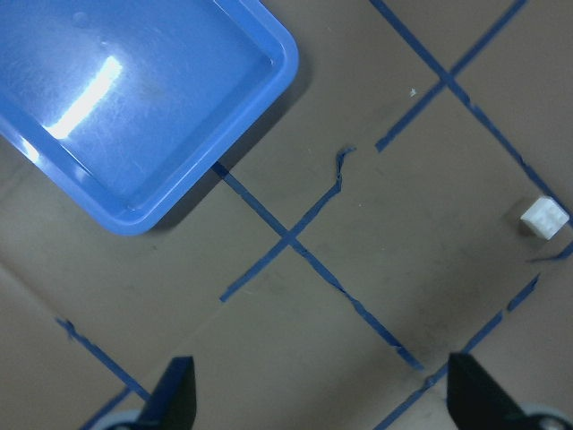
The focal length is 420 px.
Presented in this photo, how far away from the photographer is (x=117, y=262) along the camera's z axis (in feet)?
1.450

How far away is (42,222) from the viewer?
43.2 cm

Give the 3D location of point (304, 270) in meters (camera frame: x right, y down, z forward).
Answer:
(0.019, 0.059, 0.455)

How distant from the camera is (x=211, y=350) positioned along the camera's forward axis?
0.459 meters

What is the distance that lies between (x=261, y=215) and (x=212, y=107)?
0.124 metres

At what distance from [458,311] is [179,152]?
35.5 centimetres

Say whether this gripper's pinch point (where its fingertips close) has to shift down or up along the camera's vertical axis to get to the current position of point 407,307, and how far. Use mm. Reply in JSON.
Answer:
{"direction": "down", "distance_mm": 45}

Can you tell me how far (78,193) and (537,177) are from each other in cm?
48.5

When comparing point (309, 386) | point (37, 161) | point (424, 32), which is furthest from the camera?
point (309, 386)

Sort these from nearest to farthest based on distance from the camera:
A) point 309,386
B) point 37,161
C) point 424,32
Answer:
point 37,161
point 424,32
point 309,386

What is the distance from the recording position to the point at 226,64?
0.427 meters

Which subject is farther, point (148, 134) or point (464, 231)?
point (464, 231)

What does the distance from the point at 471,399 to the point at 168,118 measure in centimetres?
38.5

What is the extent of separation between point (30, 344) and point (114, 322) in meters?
0.091

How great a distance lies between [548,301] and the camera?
0.476m

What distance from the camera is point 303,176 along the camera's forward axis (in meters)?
0.444

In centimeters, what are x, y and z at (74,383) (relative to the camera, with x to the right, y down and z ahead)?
(-23.3, 18.3, 45.2)

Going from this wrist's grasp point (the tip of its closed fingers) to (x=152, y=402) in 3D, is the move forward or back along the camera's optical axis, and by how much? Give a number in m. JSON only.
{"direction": "back", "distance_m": 0.045}

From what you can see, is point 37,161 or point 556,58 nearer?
point 37,161

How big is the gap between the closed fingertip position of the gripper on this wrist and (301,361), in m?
0.323

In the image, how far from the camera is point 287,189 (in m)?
0.445

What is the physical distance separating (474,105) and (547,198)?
12.8 centimetres

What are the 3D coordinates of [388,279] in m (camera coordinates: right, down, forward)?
(0.112, 0.070, 0.462)

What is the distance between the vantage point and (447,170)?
45.2 cm

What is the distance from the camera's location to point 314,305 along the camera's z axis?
460 mm

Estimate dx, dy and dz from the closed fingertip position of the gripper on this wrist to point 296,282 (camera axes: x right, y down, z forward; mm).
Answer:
(-2, 15, 296)

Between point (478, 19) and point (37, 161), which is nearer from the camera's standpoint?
point (37, 161)
